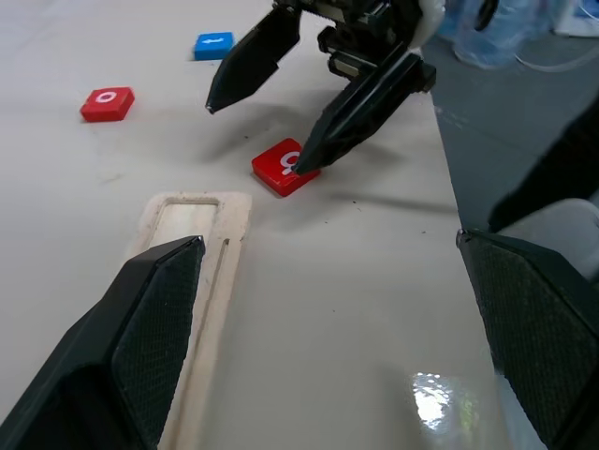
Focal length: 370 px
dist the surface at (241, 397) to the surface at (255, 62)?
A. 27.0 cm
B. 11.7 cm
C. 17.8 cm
C. 17.8 cm

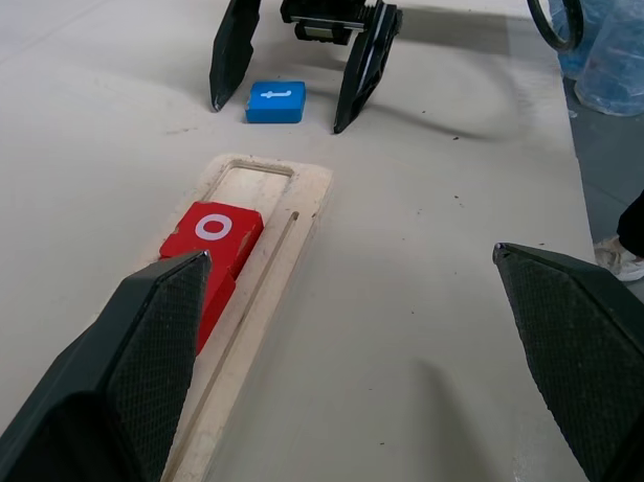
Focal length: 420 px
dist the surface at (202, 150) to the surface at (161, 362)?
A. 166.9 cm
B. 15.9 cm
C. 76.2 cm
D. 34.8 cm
B. 15.9 cm

